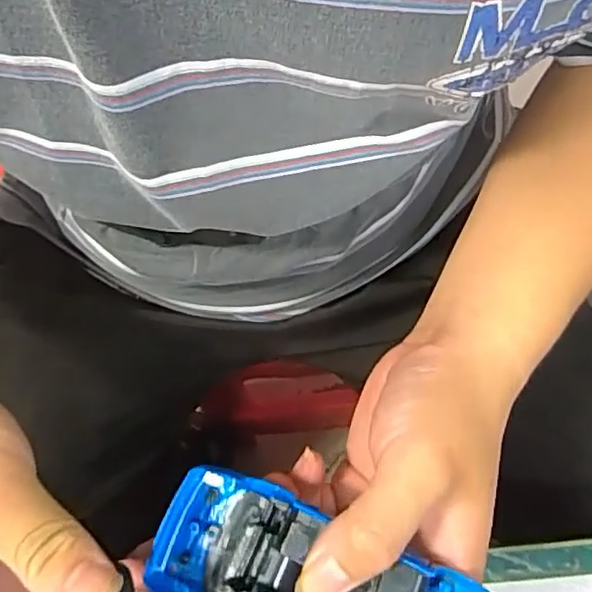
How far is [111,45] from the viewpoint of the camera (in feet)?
0.68

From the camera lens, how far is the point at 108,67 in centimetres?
21.1

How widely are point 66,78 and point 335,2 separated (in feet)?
0.34

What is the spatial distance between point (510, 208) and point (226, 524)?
193mm

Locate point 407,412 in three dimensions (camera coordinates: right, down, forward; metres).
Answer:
(0.042, 0.042, 0.237)

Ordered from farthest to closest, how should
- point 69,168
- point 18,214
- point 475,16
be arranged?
point 18,214, point 69,168, point 475,16

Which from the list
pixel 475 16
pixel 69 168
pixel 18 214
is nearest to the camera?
pixel 475 16

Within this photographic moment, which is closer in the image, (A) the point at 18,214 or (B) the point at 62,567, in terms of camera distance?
(B) the point at 62,567

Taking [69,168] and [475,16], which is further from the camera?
[69,168]

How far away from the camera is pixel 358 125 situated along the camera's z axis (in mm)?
275

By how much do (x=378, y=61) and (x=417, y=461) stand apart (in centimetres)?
14.3

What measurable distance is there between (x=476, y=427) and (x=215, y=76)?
0.17 m

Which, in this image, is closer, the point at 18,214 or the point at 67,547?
the point at 67,547

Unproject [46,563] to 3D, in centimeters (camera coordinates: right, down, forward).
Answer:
(-8.1, 8.6, 21.5)

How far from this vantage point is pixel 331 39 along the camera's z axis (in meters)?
0.21

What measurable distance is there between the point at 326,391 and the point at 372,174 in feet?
2.75

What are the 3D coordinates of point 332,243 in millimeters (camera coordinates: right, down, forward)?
(21, -31, 345)

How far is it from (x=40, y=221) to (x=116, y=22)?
26.8cm

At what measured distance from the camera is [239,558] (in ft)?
0.83

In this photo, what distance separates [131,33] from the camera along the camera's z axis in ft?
0.69

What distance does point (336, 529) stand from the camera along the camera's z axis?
0.22m

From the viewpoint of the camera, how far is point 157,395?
1.699ft

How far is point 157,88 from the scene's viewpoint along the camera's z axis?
0.23 meters
